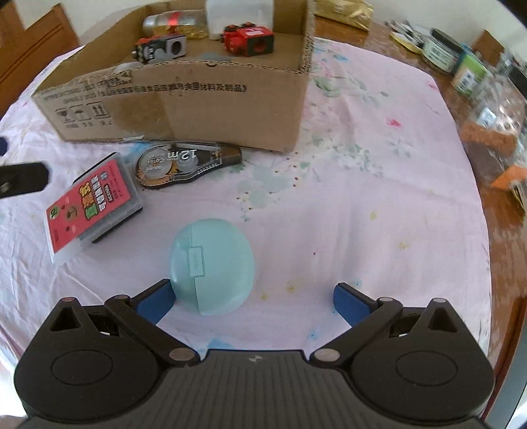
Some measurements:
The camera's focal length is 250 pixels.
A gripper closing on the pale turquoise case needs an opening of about 0.050 meters.
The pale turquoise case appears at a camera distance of 0.134 meters.
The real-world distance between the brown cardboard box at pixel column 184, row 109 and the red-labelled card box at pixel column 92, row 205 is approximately 0.096 meters.
